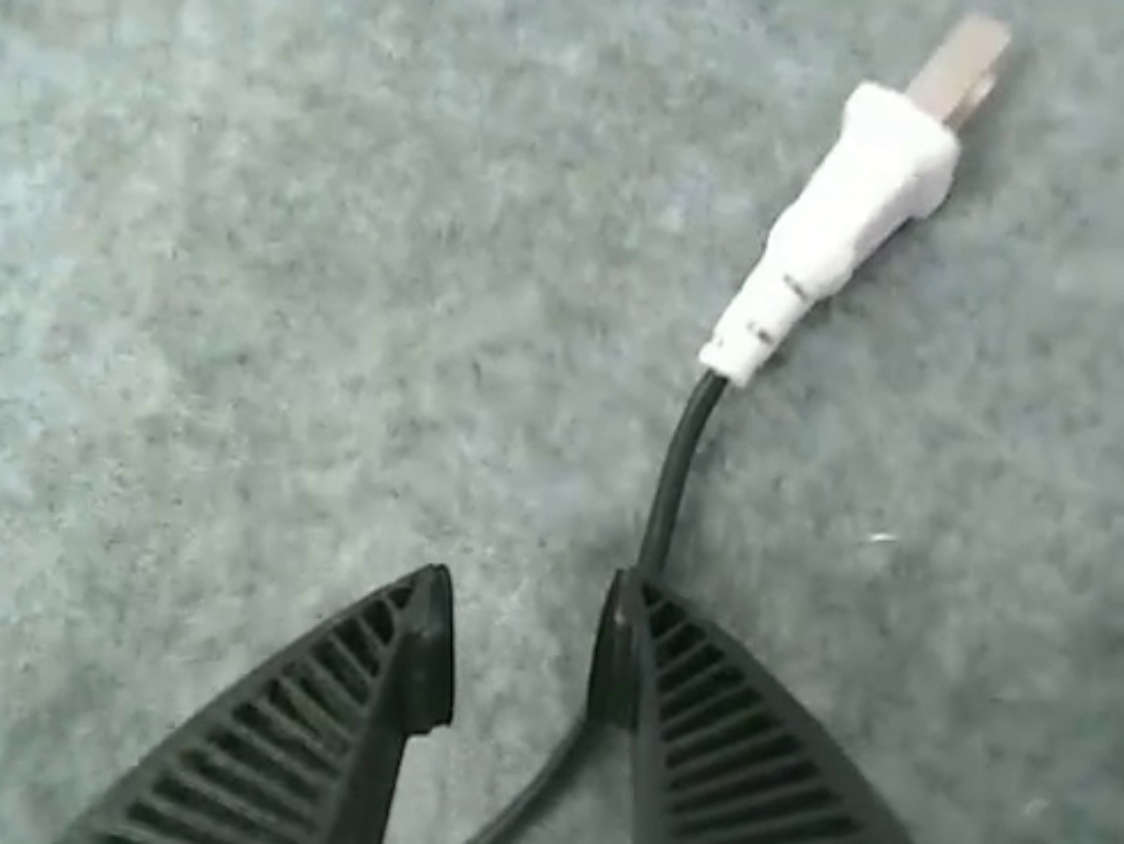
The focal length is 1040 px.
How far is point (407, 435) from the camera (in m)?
0.17
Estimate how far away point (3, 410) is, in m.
0.19
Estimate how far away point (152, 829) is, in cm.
8.6
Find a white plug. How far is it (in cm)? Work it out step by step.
Location: (886, 175)
Endpoints: (785, 336), (974, 17)
Span in pixels = sqrt((974 - 785)^2 + (336 - 17)^2) = 371 px
Real span ≈ 5.2 cm
Depth = focal length * real span / span in pixels = 1040 * 5.2 / 371 = 14.6 cm
